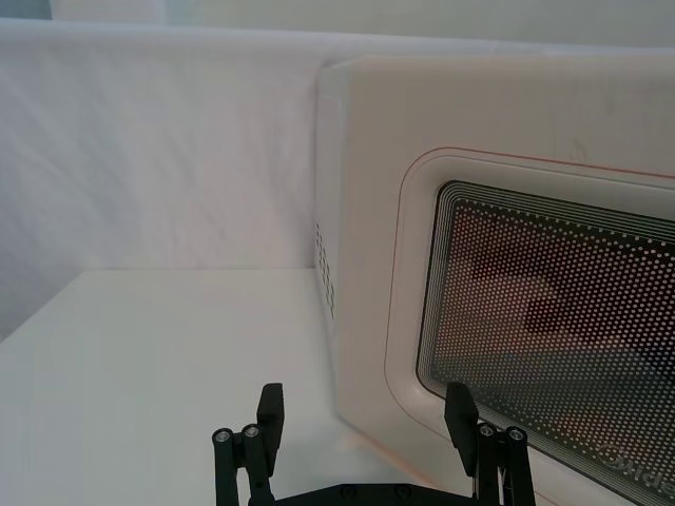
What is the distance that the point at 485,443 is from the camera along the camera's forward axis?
0.143 m

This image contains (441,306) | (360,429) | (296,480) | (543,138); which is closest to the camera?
(543,138)

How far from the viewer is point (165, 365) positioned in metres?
0.372

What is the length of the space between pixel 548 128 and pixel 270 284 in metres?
0.420

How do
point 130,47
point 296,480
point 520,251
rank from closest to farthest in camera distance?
point 520,251 < point 296,480 < point 130,47

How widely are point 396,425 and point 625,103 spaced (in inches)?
9.11

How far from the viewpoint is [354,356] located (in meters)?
0.276

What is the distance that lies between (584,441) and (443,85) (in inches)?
7.01

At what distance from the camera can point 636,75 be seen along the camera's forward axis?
138 millimetres

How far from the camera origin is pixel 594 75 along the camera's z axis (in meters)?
0.145

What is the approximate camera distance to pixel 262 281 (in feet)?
1.761

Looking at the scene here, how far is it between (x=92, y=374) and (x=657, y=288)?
0.399 m

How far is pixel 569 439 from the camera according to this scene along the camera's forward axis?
0.199 meters

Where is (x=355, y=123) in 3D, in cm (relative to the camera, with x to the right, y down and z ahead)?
(0.8, -6.7, 21.7)

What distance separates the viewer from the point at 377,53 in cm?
48.1

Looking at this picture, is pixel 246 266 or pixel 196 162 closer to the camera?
pixel 196 162

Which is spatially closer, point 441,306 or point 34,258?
point 441,306

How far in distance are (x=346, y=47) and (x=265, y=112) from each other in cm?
11.9

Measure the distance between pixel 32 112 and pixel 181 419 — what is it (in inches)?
15.74

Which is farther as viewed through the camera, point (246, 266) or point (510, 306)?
point (246, 266)

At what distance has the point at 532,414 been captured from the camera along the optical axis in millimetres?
210

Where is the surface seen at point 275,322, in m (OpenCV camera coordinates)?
(-0.070, 0.074, 0.448)

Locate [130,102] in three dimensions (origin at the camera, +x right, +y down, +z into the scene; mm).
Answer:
(-243, -174, 477)
